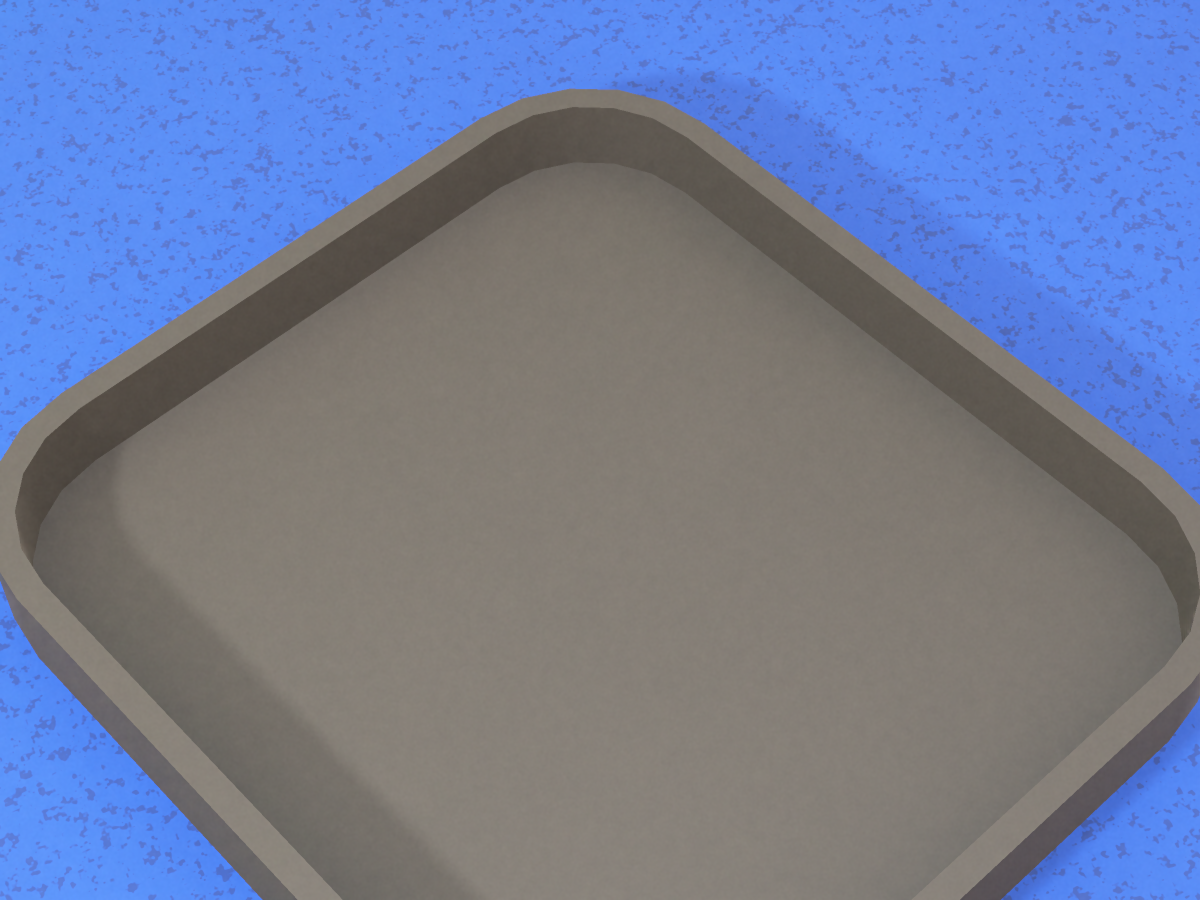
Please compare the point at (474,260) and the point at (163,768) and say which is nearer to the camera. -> The point at (163,768)
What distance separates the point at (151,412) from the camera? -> ~0.441 m
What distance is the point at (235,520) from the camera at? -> ~0.430 m
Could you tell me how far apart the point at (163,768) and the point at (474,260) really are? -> ~0.128 m
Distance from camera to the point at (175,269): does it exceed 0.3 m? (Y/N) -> Y
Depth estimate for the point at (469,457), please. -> ~0.438 m
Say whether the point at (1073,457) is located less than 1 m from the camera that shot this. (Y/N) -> Y
